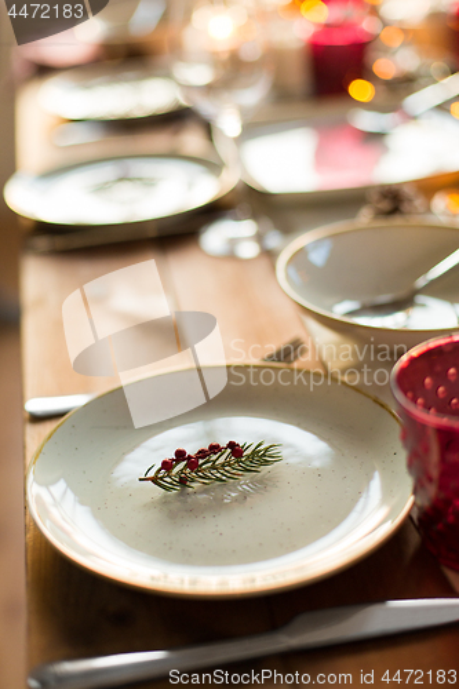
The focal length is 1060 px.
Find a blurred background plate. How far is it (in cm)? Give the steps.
Pixel: (120, 190)
Edge pixels: (7, 201), (236, 179)
Span in pixels = sqrt((236 - 7)^2 + (201 - 179)^2) = 230 px
Physical span: about 26.0 cm
Distance = focal length * physical span / span in pixels = 1060 * 26.0 / 230 = 119.8 cm
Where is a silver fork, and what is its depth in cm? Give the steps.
Pixel: (76, 401)
Edge pixels: (26, 409), (302, 346)
Span in pixels = sqrt((302 - 26)^2 + (409 - 346)^2) = 283 px
Physical span: about 22.0 cm
Distance = focal length * physical span / span in pixels = 1060 * 22.0 / 283 = 82.4 cm
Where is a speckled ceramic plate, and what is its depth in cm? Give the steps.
Pixel: (228, 517)
Edge pixels: (29, 506), (404, 470)
Span in pixels = sqrt((404 - 29)^2 + (506 - 470)^2) = 377 px
Physical span: about 24.5 cm
Distance = focal length * physical span / span in pixels = 1060 * 24.5 / 377 = 68.9 cm
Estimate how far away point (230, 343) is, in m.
0.904
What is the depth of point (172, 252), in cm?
108.6
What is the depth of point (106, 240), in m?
1.109
